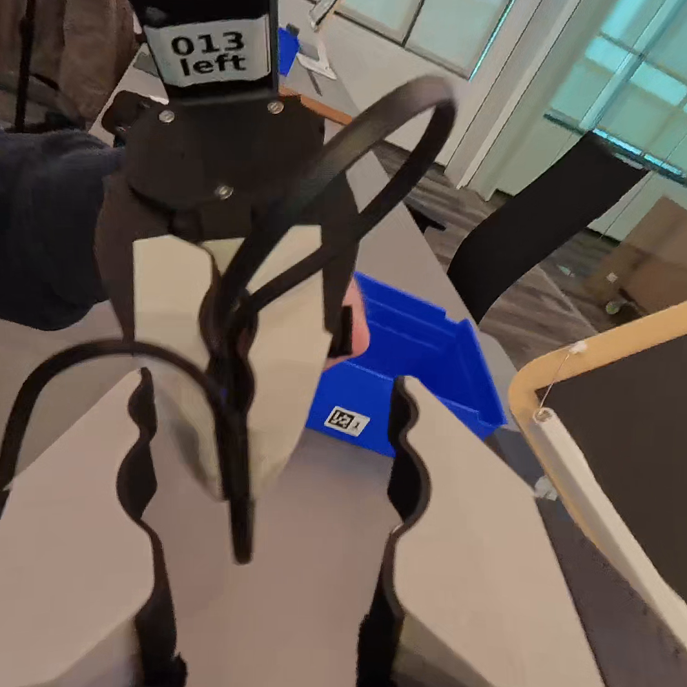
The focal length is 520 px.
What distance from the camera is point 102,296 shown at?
1.047 ft

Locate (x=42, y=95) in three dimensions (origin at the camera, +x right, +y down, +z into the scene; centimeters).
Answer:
(-157.4, -124.9, 272.3)

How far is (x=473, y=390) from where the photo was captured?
628 mm

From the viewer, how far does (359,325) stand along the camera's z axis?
0.749 feet

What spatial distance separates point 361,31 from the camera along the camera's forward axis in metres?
4.94

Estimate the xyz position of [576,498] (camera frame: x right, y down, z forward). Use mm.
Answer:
(154, 109, 363)

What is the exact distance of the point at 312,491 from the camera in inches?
19.16

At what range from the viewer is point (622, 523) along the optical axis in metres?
0.33

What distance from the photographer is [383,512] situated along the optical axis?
0.51 meters

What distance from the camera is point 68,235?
0.29 meters

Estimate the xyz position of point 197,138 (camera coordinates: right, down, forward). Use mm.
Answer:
(-55, -72, 197)

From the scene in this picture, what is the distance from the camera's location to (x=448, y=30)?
5.19 meters
